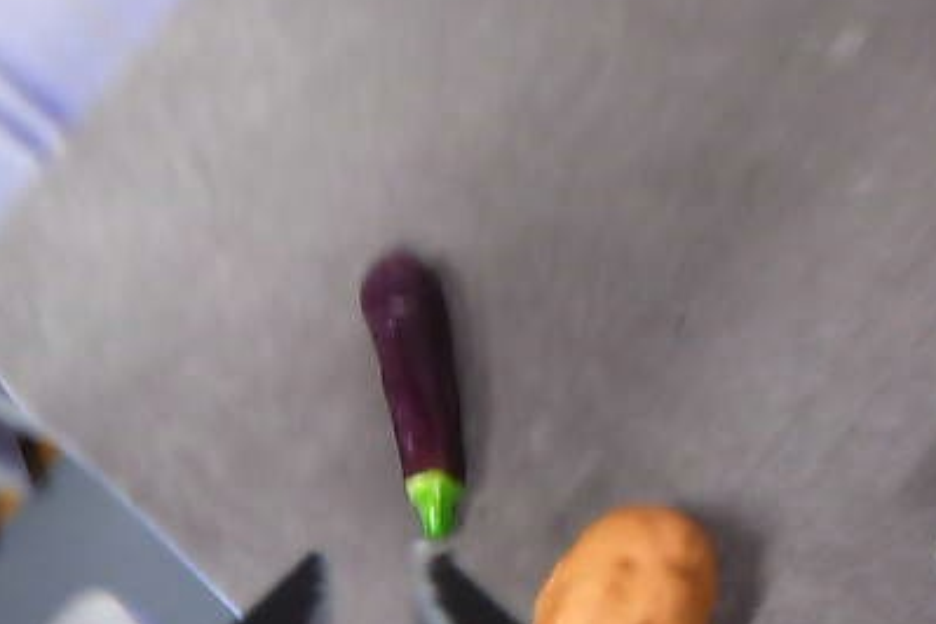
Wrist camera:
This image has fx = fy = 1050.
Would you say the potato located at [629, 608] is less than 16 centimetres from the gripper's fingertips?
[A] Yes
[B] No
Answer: [B]
